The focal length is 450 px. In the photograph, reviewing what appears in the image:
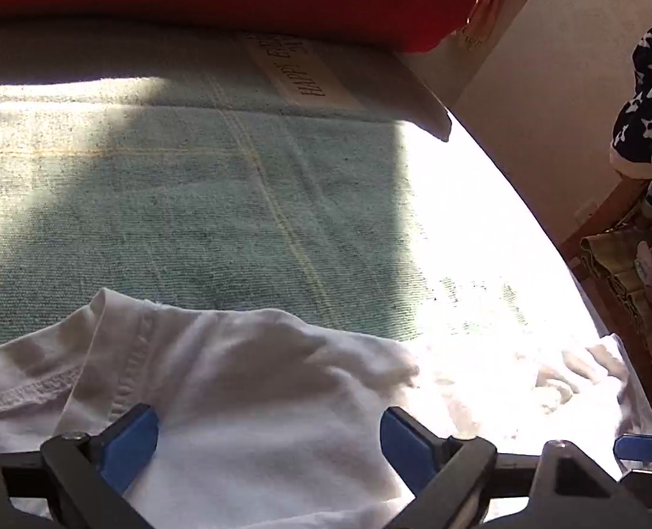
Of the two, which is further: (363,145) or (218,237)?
(363,145)

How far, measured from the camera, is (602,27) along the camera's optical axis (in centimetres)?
102.4

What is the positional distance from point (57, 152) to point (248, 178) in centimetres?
10.6

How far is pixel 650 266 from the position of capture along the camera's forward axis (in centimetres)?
75.6

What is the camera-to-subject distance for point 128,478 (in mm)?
101

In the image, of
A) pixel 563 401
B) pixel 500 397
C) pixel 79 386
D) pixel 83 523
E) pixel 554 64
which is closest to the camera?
pixel 83 523

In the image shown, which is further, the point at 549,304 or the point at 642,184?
the point at 642,184

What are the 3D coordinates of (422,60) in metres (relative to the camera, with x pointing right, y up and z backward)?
(0.428, 0.875, -1.736)

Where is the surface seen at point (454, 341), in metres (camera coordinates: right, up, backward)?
(0.071, -0.041, -0.234)

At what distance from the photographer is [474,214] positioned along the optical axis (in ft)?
1.106

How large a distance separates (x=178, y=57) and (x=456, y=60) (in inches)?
61.61

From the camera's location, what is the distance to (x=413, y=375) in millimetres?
198

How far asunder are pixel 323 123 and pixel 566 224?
1.171 metres

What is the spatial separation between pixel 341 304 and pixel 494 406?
0.092 metres

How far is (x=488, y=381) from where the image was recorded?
211 mm

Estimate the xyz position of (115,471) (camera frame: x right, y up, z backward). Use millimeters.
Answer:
(-52, -51, -93)

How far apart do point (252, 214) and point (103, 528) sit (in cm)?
18.5

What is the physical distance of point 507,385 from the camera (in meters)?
0.209

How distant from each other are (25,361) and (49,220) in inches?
2.77

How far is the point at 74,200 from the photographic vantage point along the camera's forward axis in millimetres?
181

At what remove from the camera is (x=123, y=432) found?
10.2cm

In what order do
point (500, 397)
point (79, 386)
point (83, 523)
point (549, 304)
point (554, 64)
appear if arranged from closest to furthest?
point (83, 523) → point (79, 386) → point (500, 397) → point (549, 304) → point (554, 64)

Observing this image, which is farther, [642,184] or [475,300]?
[642,184]
